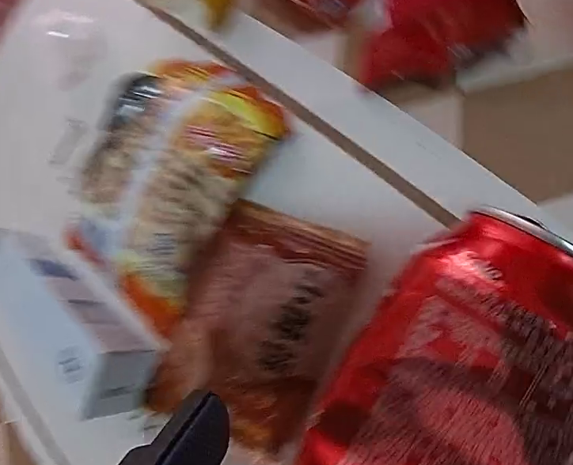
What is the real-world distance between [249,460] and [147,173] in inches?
4.17

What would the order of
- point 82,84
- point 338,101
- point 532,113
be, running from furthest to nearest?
point 82,84
point 338,101
point 532,113

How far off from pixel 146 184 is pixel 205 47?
55 mm

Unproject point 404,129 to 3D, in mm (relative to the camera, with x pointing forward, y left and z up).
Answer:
(137, -34, 30)

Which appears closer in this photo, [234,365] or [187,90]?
[234,365]

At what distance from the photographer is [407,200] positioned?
0.132 m

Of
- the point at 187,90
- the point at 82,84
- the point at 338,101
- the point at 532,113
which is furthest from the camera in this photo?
the point at 82,84

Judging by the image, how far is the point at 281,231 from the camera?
0.485ft

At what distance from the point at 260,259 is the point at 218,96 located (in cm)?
6.1

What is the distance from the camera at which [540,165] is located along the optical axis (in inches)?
4.71

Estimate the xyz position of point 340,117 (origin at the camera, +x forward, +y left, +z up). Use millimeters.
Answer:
(146, -16, 35)

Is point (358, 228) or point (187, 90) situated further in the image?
point (187, 90)

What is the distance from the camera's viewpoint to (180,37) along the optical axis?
181mm

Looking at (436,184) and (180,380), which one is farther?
(180,380)

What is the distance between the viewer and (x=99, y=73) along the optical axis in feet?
0.661

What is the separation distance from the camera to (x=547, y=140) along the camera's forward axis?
120 millimetres

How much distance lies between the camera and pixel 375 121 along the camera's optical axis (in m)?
0.141

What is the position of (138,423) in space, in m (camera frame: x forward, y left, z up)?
(0.168, 0.059, -0.069)

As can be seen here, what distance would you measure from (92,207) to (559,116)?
0.571 feet

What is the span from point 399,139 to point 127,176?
4.15 inches

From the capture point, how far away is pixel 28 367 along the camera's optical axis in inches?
7.99

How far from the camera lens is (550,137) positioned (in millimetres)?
120

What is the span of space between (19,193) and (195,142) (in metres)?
0.118
